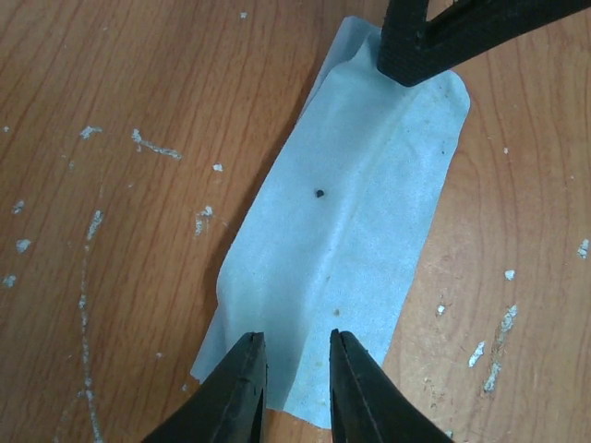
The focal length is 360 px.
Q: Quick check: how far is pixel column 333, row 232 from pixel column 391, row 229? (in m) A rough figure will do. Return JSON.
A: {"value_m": 0.02}
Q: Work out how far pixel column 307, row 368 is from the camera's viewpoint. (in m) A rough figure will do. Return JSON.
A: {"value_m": 0.12}
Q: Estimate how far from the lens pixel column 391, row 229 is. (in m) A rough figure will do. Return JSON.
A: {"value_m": 0.13}
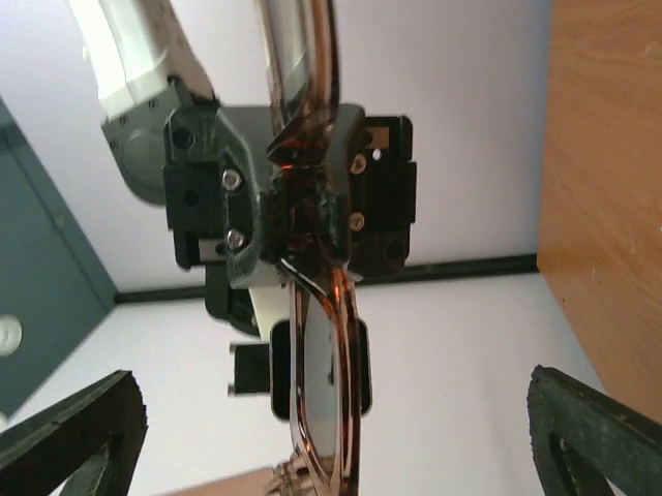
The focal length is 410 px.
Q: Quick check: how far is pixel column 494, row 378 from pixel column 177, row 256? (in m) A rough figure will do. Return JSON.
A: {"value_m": 0.56}
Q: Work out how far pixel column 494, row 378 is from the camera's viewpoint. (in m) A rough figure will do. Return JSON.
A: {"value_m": 0.60}
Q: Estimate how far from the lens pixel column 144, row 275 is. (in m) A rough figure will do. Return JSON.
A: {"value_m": 0.95}
